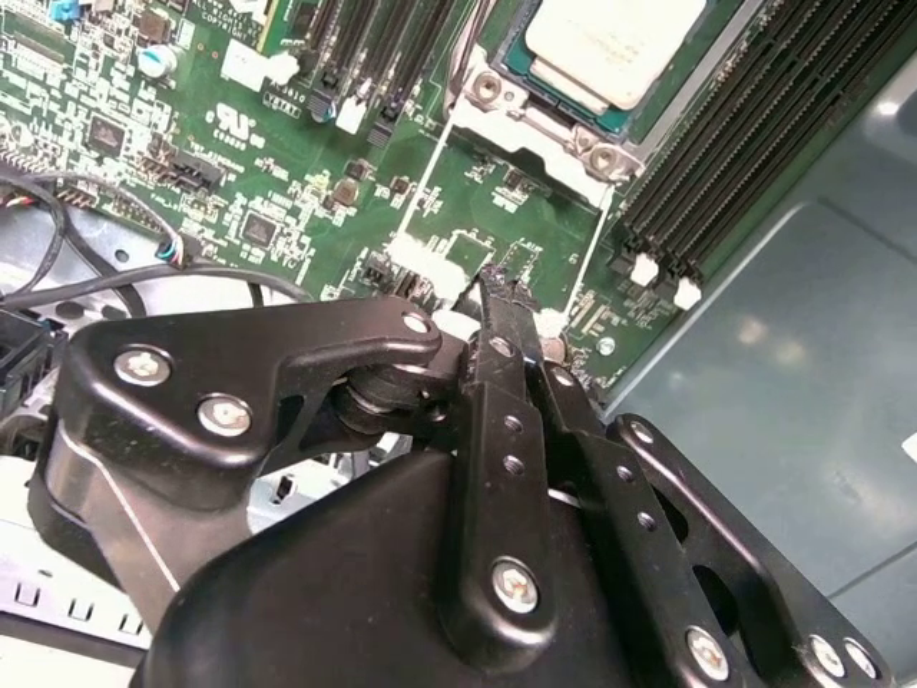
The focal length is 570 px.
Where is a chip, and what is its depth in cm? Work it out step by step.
Location: (106, 136)
Endpoints: (88, 130), (122, 143)
Apparent size = √((122 − 88)² + (143 − 130)²) = 36 px
True size ≈ 1.2 cm
Depth = focal length × true size / apparent size = 570 × 1.2 / 36 = 19.0 cm
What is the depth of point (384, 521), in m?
0.070
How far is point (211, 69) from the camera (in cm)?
18.4
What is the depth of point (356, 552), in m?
0.064
